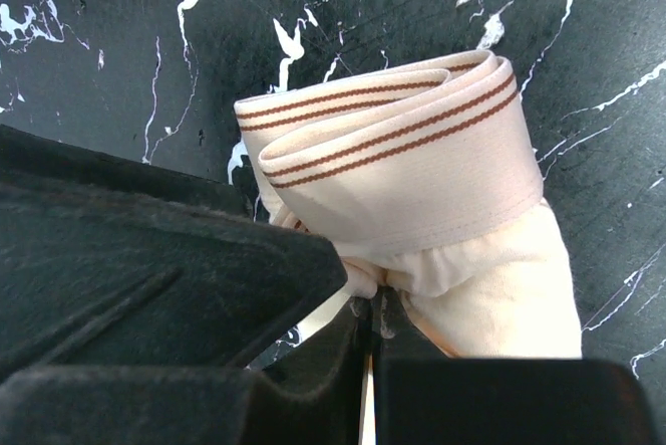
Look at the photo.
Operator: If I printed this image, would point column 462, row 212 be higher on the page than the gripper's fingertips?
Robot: Yes.
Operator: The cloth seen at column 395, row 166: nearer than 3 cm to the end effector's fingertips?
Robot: No.
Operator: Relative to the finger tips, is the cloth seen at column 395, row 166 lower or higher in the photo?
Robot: Higher.
